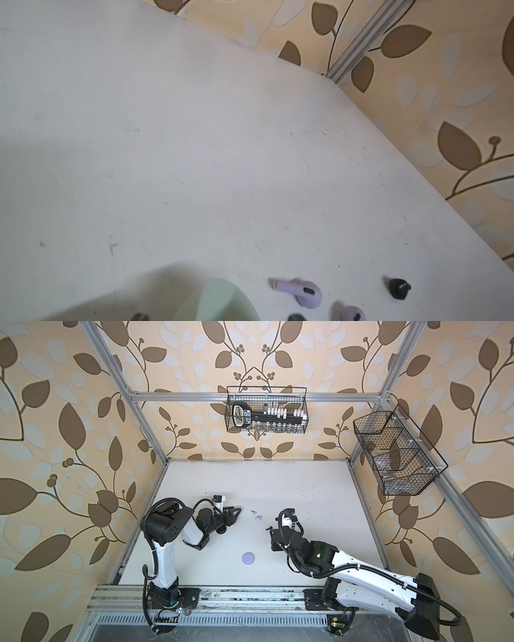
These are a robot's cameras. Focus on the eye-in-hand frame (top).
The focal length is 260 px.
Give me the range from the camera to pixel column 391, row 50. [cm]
Close to 72.9 centimeters.

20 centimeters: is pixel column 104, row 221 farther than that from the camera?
Nope.

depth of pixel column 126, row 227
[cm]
12.3 centimeters, roughly.

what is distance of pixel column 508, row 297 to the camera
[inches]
The depth is 16.5 inches.

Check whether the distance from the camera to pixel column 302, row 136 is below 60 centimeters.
Yep.

